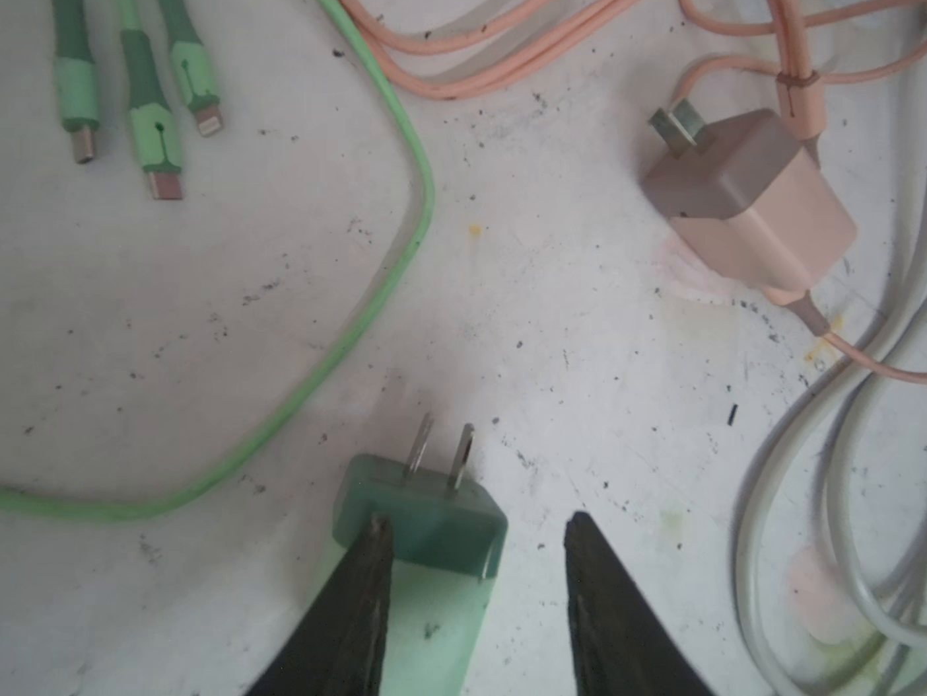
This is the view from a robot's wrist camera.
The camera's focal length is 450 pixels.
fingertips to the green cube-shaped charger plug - 1.2 centimeters
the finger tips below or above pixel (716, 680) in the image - above
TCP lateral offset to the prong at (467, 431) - 0.5 centimeters left
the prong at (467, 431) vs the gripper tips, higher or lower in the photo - higher
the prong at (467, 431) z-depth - 13.4 centimeters
